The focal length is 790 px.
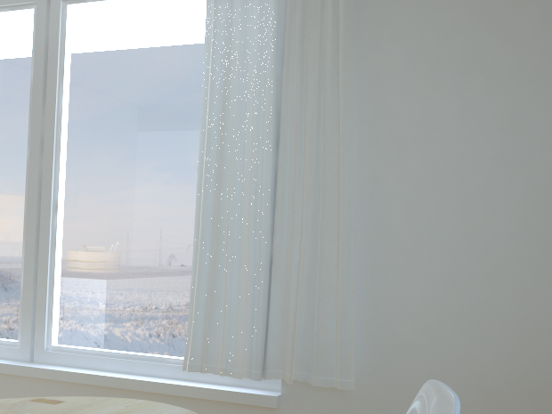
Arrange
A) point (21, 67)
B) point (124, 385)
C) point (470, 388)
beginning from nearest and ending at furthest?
point (470, 388) < point (124, 385) < point (21, 67)

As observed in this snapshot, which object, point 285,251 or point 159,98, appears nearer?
point 285,251

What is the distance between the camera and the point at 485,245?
3108 millimetres

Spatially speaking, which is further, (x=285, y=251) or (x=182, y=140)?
(x=182, y=140)

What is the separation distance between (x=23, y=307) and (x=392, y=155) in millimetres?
2024

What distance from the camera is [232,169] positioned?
11.1 feet

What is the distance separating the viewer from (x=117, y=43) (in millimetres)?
3869

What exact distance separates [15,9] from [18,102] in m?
0.50

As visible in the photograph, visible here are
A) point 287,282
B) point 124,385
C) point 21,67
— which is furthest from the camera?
point 21,67

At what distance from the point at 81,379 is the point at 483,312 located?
6.09 ft

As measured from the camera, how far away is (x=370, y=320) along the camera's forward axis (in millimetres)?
3251

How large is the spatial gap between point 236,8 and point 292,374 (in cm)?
159

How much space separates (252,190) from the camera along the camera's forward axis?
3.34 m

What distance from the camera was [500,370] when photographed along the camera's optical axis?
3.06 metres

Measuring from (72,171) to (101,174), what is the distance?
0.58ft

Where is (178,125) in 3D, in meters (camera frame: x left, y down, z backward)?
(0.46, -0.39, -3.72)

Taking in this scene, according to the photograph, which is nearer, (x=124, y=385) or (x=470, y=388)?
(x=470, y=388)

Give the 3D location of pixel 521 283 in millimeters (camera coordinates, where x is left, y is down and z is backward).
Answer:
(-928, 290, -3054)

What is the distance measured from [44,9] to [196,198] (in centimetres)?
137

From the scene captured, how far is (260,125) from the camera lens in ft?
11.1

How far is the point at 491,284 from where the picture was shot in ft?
10.1

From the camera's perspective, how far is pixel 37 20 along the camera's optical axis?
401 centimetres

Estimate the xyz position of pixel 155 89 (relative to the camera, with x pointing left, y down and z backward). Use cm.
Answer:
(58, -57, -378)
